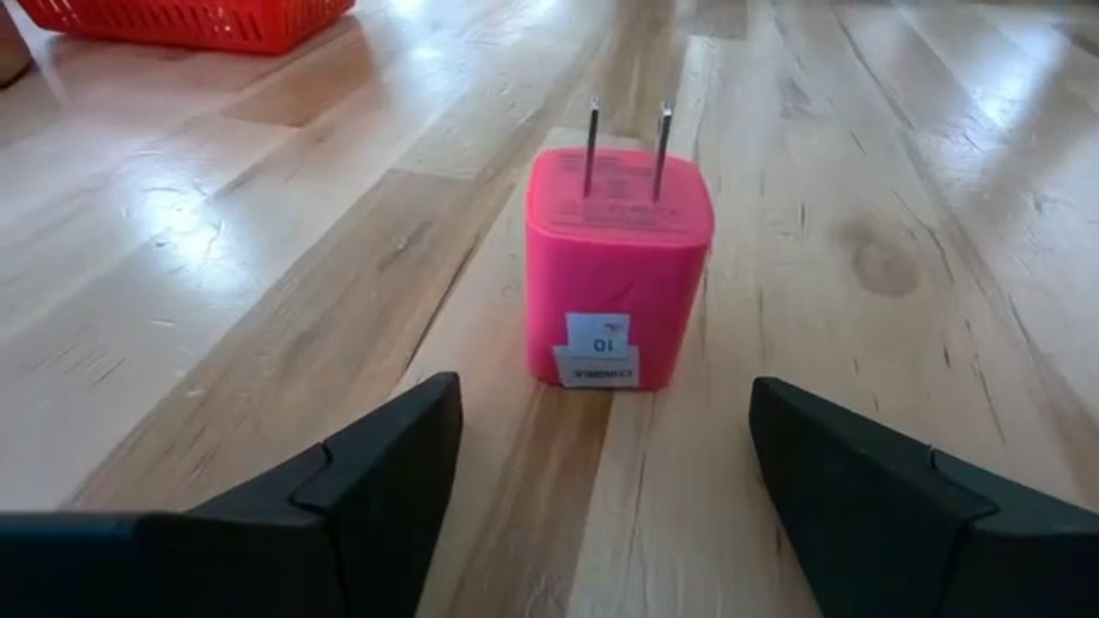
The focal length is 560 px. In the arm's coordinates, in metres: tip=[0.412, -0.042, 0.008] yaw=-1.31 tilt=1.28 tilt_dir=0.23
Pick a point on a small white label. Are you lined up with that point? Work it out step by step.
Small white label: pixel (589, 371)
Spot straight below the gripper: (604, 410)
Error right in the picture ≈ -0.005 m
Error up in the picture ≈ 0.002 m
Picture right, in the arm's axes = (cos(yaw), sin(yaw)) = (cos(-1.31), sin(-1.31)) = (0.258, -0.966)
Picture up, in the arm's axes = (-sin(yaw), cos(yaw)) = (0.966, 0.258)
Move = error right × picture right + error up × picture up = -0.005 × (0.258, -0.966) + 0.002 × (0.966, 0.258) = (0.001, 0.005) m
Target = tip + move = (0.412, -0.042) + (0.001, 0.005) = (0.413, -0.037) m
Distance to move = √(0.001² + 0.005²) = 0.005 m
Lined up (within 0.02 m)? 0.005 < 0.02, so yes
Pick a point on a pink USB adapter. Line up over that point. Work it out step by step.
Pink USB adapter: pixel (620, 208)
Spot straight below the gripper: (604, 410)
Error right in the picture ≈ -0.003 m
Error up in the picture ≈ 0.007 m
Picture right, in the arm's axes = (cos(yaw), sin(yaw)) = (cos(-1.31), sin(-1.31)) = (0.258, -0.966)
Picture up, in the arm's axes = (-sin(yaw), cos(yaw)) = (0.966, 0.258)
Move = error right × picture right + error up × picture up = -0.003 × (0.258, -0.966) + 0.007 × (0.966, 0.258) = (0.006, 0.005) m
Target = tip + move = (0.412, -0.042) + (0.006, 0.005) = (0.418, -0.037) m
Distance to move = √(0.006² + 0.005²) = 0.008 m
Already lined up (within 0.02 m)? 0.008 < 0.02, so yes
